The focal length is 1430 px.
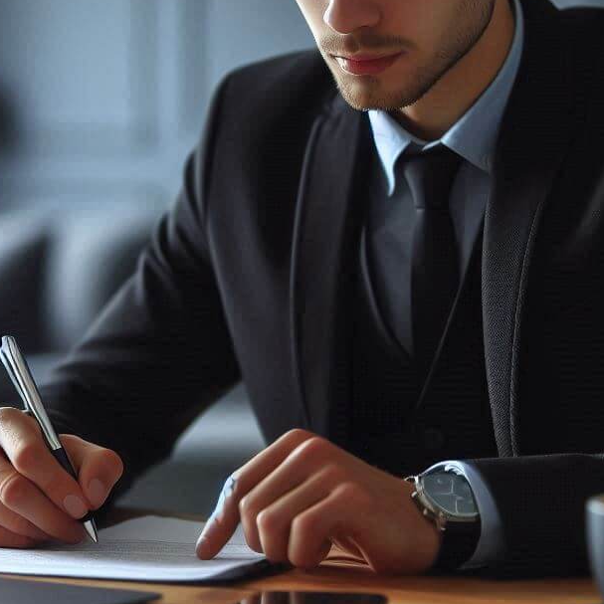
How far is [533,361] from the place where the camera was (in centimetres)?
144

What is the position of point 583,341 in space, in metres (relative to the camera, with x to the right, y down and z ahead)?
(0.28, 0.04, 1.44)

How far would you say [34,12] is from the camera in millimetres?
6397

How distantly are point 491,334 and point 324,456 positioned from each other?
0.44 metres

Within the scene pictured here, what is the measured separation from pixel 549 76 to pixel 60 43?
16.7 feet

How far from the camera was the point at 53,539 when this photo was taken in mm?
1161

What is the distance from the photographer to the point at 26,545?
3.72ft

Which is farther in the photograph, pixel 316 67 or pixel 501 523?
pixel 316 67

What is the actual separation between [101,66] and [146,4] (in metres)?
0.34

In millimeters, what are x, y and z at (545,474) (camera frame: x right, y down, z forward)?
(177, 125, 1044)

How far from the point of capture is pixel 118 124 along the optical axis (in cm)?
625

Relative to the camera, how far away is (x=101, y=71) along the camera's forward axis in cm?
627

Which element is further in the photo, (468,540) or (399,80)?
(399,80)

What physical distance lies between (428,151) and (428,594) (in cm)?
67

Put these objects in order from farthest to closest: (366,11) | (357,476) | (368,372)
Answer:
(368,372) > (366,11) > (357,476)

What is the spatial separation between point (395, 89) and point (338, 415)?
1.18 ft

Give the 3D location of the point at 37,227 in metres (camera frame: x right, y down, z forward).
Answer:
(-0.85, -0.24, 4.63)

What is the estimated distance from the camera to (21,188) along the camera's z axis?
21.2ft

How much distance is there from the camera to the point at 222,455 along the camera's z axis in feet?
9.71

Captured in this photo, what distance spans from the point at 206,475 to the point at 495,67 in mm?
1558

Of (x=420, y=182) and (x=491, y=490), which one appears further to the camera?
(x=420, y=182)

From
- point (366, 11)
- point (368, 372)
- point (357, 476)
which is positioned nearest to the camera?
point (357, 476)

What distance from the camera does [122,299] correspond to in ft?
5.50
